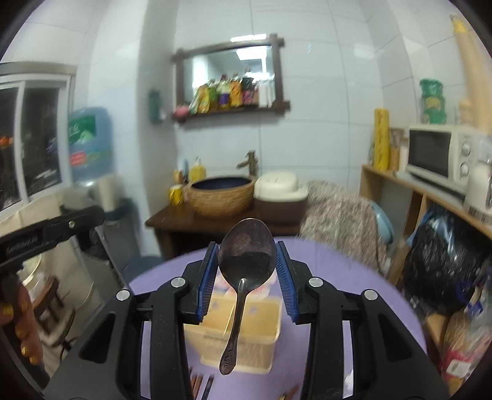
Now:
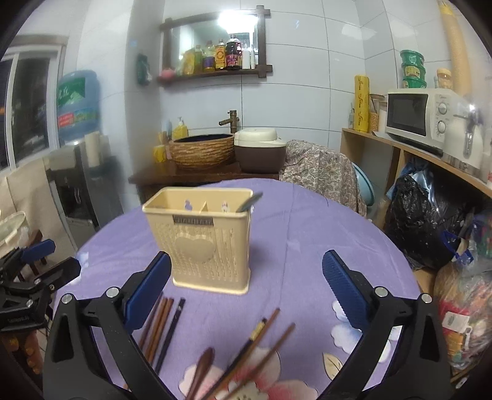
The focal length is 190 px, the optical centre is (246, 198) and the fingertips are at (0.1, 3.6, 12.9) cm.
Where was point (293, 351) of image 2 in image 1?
out of view
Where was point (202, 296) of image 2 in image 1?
[228, 377]
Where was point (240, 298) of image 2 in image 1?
[264, 376]
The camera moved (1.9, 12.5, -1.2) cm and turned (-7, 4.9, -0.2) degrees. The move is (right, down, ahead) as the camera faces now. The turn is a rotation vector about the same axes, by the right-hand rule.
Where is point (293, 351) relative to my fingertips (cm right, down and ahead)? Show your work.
Match in image 1: out of view, so can't triangulate
Depth ~ 18.1 cm
Right of the camera ~ 6.1 cm
Down from the camera ~ 19.9 cm
Offset = (right, down, depth) - fingertips = (6.1, 19.9, 18.1) - (0.1, 3.6, 12.9) = (6.0, 16.3, 5.2) cm
Between the fingers? no
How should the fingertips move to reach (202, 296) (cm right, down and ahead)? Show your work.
Match in image 1: (228, 377)
Lens distortion: too large to triangulate
Depth ~ 27.0 cm
Right of the camera ~ -7.2 cm
Down from the camera ~ 15.8 cm
Offset = (right, down, depth) - fingertips = (-7.2, 15.8, 27.0) - (0.1, 3.6, 12.9) = (-7.3, 12.2, 14.1) cm
Between the fingers? no
